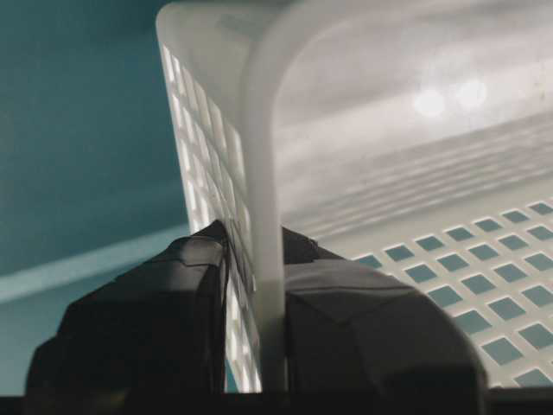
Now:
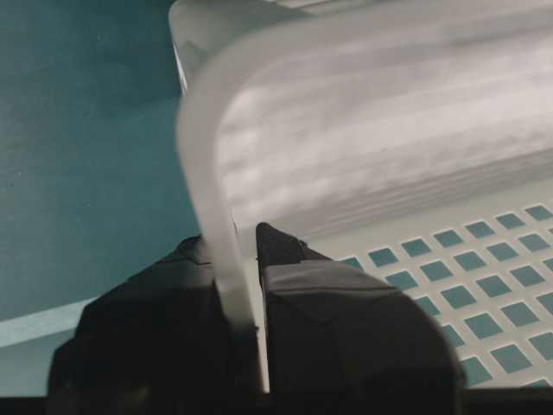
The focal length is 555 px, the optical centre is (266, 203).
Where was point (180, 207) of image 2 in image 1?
[99, 175]
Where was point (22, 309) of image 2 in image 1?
out of view
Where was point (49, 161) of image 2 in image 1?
out of view
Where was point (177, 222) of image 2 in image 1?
[97, 188]
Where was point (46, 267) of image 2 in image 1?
out of view
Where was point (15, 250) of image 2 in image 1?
out of view
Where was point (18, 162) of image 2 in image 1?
out of view
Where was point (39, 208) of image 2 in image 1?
out of view
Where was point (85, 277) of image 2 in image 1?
[18, 239]
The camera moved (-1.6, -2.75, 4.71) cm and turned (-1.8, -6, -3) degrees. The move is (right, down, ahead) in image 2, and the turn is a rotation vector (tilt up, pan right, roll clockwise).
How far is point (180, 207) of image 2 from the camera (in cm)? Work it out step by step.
Same point in image 1: (99, 175)
Lens distortion: small
Corrected for the turn = (99, 175) rotated by (1.8, 6, 3) degrees = (162, 151)
Parallax in y = 151 - 207 = -56 px
Pixels from centre = 151 - 203 = -52 px
Depth = (focal length * move down - pixels from centre * move ahead) / parallax = (555 * (-2.75) - (-52) * 4.71) / (-56) = (-1526.25 - (-244.92)) / (-56) = -1281.33 / (-56) = 22.9 cm
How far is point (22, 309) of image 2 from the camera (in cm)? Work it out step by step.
Same point in image 1: out of view, so can't triangulate
Depth by eye: about 23.3 cm
